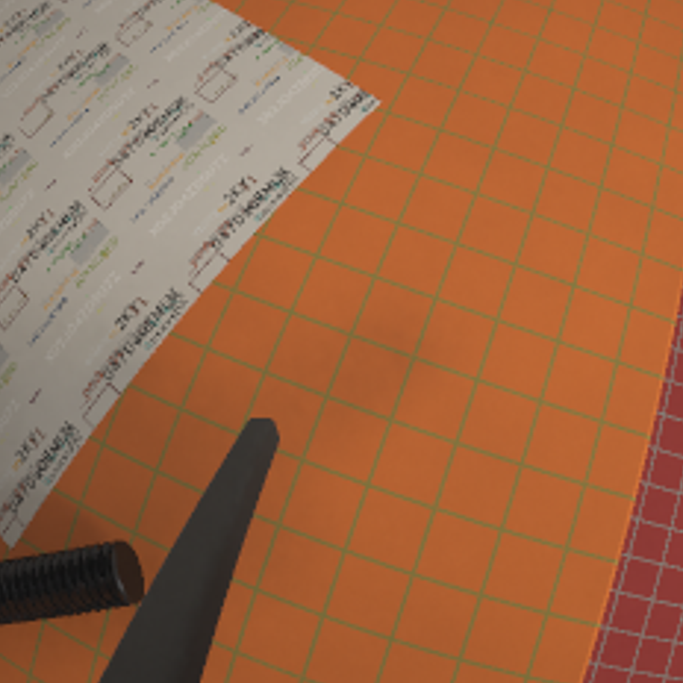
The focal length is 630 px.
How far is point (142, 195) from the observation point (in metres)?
0.22

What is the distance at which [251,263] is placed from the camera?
0.21 m

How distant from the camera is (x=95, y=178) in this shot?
22.7 cm

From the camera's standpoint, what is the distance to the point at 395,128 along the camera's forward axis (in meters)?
0.22

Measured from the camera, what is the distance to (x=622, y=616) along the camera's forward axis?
2.543 feet

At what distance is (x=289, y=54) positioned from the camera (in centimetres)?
23.7

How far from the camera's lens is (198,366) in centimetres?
20.2

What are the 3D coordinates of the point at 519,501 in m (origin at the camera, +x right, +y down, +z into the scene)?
(0.053, 0.050, 0.182)

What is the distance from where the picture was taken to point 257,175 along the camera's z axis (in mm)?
221

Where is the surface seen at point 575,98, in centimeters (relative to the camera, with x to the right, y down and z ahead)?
(9.0, -9.8, 22.3)

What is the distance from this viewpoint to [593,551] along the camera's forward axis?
175 mm

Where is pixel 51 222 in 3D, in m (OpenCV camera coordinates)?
(-0.114, -0.043, 0.223)
